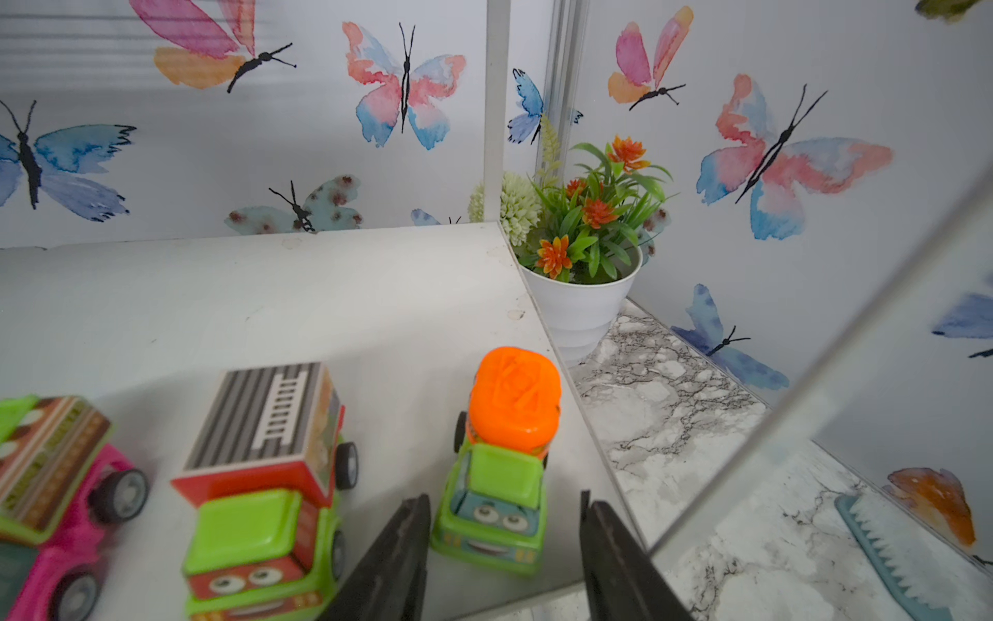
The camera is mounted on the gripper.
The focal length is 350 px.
Question: Would the orange drum at (515, 399) need a longer hook than the potted plant at (583, 290) to pull it in to the camera?
Answer: no

Question: Which is safer from a crop that removes the top part of the photo, the potted plant at (583, 290) or the orange drum at (515, 399)?
Answer: the orange drum

Question: If the image is revealed gradually from the bottom up, which of the potted plant at (583, 290) or the orange drum at (515, 399) appears last?
Answer: the potted plant

